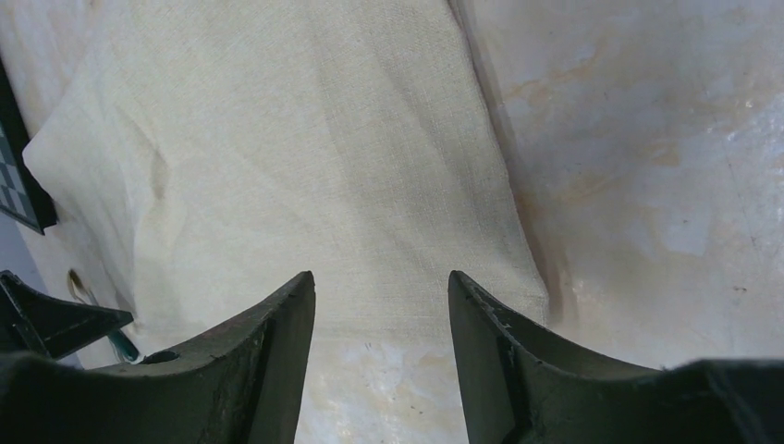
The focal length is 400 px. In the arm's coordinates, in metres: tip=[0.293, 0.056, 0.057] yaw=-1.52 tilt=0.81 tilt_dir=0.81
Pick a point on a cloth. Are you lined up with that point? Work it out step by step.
Cloth: pixel (263, 147)
Going straight down, the gripper lands at: (439, 244)
Gap right in the picture ≈ -0.117 m
Gap up in the picture ≈ 0.035 m
Picture right, in the arm's axes = (cos(yaw), sin(yaw)) = (cos(-1.52), sin(-1.52)) = (0.051, -0.999)
Picture up, in the arm's axes = (-sin(yaw), cos(yaw)) = (0.999, 0.051)
Move = gap right · picture right + gap up · picture up = -0.117 · (0.051, -0.999) + 0.035 · (0.999, 0.051) = (0.029, 0.119) m
Target = tip + move = (0.293, 0.056) + (0.029, 0.119) = (0.322, 0.175) m
Distance to move = √(0.029² + 0.119²) = 0.122 m
Lined up (within 0.02 m)? 0.122 ≥ 0.02, so no
